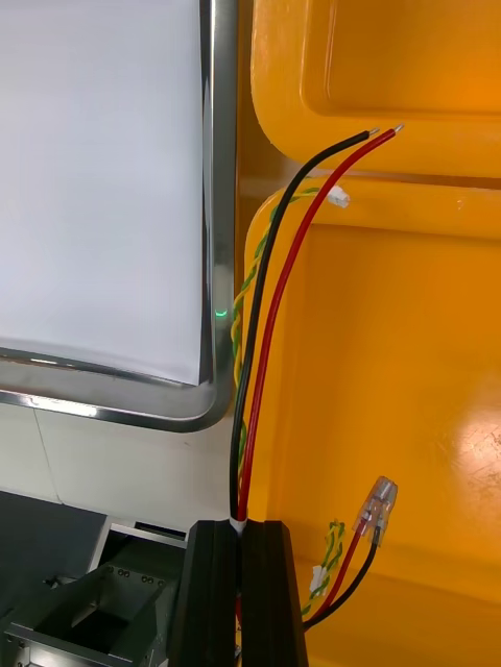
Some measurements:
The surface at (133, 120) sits 19.9 cm from the camera.
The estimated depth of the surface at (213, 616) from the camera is 8.0 cm.
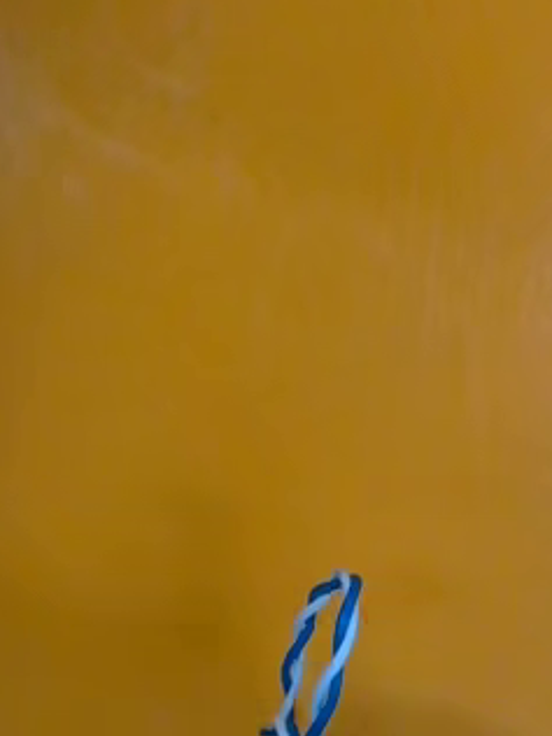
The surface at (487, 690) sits 12.7 cm from the camera.
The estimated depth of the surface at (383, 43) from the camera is 11.7 cm.
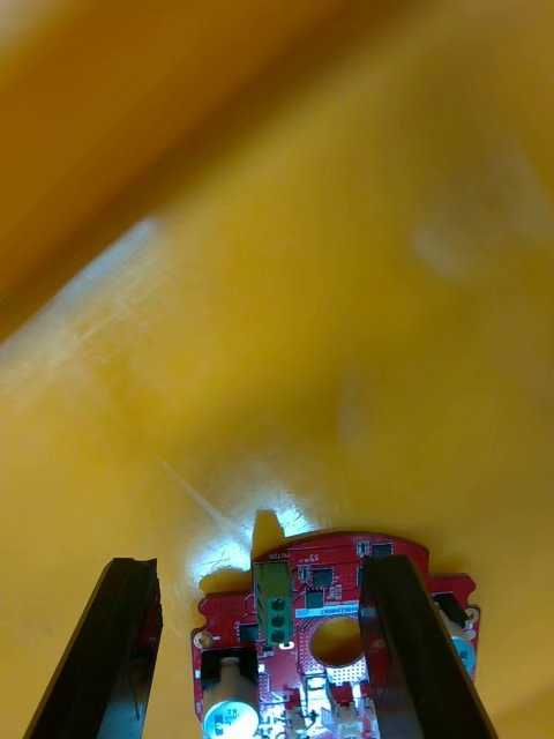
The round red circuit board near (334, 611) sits 13.8 cm from the camera.
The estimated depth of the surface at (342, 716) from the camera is 14.1 cm.
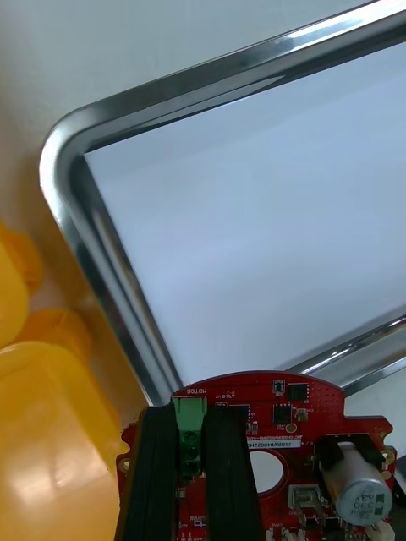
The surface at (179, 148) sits 22.0 cm from the camera.
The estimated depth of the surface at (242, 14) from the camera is 21.0 cm.
